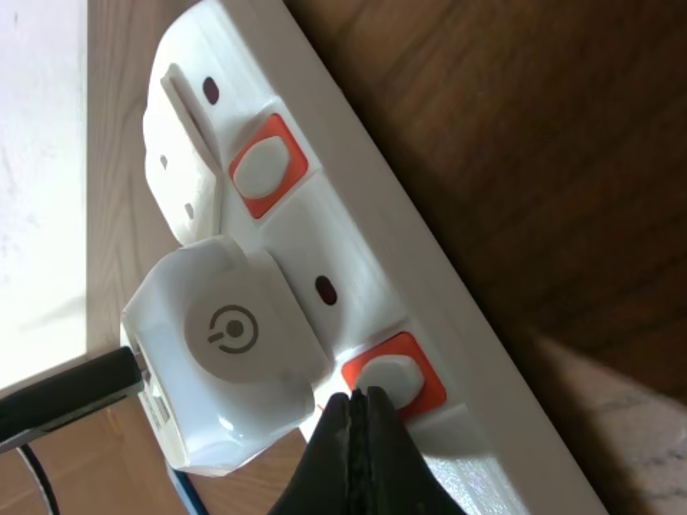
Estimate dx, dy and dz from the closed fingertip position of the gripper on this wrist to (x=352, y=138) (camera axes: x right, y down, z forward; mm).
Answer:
(2, -60, 6)

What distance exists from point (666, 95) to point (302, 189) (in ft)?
0.21

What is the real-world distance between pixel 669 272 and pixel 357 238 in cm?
5.2

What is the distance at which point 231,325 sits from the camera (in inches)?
3.45

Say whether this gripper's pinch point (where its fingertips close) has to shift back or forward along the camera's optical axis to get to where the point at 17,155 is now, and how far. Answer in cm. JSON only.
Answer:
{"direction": "forward", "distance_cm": 22.7}

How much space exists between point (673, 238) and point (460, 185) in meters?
0.04

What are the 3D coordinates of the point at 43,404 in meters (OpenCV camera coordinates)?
(-0.055, 0.027, 0.085)

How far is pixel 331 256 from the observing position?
97 mm

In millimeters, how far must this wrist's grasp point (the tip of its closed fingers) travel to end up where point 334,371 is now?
13

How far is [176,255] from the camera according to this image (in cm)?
9.4

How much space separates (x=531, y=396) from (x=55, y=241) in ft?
1.66

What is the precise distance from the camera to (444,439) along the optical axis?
9.1cm

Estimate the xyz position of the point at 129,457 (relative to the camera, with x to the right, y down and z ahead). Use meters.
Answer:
(-0.503, 0.469, 1.089)

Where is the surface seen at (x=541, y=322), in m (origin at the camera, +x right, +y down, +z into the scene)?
(0.038, 0.012, 0.088)

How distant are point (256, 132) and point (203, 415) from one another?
59mm

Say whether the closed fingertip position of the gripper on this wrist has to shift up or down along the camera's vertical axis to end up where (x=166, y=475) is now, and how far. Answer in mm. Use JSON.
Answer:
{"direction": "down", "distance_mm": 285}

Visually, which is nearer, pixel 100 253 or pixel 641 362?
pixel 641 362

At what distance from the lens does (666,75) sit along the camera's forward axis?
0.197ft

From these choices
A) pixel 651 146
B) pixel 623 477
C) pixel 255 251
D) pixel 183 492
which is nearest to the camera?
pixel 651 146

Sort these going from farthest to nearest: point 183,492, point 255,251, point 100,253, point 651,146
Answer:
point 183,492
point 100,253
point 255,251
point 651,146

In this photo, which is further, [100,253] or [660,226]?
[100,253]

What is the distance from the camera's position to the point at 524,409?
0.305 feet

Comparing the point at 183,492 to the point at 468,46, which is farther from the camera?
the point at 183,492

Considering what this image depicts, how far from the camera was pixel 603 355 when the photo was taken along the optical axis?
81 mm

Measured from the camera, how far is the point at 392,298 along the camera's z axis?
0.299ft

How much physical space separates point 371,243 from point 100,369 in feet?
0.19

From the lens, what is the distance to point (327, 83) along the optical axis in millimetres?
103
